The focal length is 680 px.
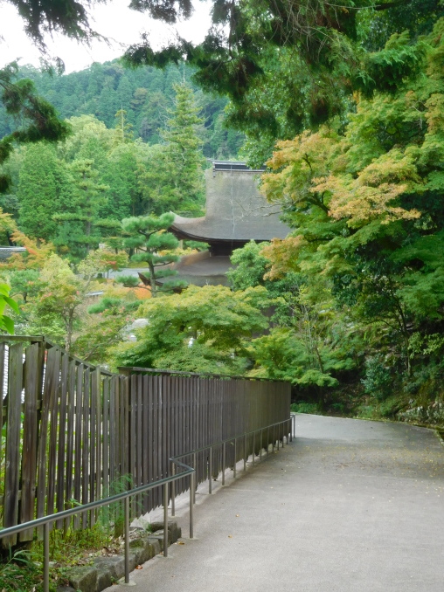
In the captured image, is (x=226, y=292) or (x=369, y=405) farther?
(x=369, y=405)

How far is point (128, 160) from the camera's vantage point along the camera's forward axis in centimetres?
5366

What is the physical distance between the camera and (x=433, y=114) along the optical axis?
13031mm

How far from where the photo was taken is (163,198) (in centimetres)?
5169

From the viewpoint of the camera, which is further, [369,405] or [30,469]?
[369,405]

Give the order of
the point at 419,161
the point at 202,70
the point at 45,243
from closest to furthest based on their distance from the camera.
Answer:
the point at 202,70 < the point at 419,161 < the point at 45,243

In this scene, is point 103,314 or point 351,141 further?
point 103,314

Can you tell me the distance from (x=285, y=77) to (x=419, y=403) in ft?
52.9

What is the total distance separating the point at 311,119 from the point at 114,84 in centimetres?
7566

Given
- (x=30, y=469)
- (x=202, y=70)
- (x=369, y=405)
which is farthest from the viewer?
(x=369, y=405)

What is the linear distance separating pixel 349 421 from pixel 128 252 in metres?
34.2

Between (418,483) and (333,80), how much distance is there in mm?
5634

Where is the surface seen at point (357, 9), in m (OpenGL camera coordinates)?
(1.36, 2.88, -6.82)

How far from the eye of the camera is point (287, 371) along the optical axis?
25.8m

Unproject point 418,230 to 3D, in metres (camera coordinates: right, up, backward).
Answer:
(4.65, 1.56, -16.12)

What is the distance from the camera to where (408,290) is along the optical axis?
1522 cm

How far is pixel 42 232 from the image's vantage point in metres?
44.9

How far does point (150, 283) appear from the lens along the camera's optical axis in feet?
108

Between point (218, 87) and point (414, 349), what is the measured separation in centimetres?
1599

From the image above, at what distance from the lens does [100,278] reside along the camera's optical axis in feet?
141

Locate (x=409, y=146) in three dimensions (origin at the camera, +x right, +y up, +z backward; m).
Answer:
(3.83, 3.06, -13.88)

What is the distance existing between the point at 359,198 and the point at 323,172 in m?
3.37

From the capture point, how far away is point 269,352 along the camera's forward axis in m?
25.3
